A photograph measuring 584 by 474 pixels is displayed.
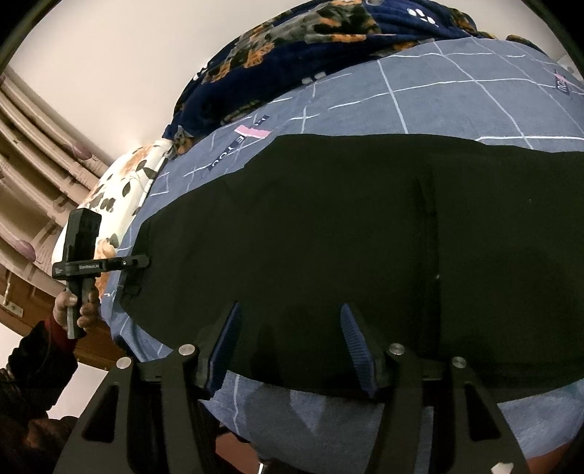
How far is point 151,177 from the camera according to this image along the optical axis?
2.026 ft

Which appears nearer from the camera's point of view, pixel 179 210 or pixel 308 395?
pixel 308 395

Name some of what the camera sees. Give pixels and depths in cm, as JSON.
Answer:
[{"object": "pants", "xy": [365, 225], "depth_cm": 14.5}, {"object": "white floral pillow", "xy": [119, 188], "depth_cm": 58.3}]

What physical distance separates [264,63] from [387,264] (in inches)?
16.87

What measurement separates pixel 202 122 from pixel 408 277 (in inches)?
21.58

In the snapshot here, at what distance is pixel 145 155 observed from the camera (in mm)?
636

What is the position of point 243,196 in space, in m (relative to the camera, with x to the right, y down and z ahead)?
(-0.050, -0.042, 0.227)

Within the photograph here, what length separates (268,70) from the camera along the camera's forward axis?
1.148 ft

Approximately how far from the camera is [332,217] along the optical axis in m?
0.16

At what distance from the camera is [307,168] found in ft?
0.65

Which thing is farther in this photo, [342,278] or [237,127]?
[237,127]

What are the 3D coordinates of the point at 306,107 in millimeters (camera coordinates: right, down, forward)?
(23, -201, 309)

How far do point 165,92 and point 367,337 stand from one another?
862mm

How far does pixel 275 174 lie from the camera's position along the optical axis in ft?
0.71

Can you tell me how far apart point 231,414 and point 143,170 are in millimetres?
736

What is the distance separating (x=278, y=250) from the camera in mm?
170

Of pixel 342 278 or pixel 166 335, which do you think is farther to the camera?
pixel 166 335

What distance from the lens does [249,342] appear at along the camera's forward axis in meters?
0.14
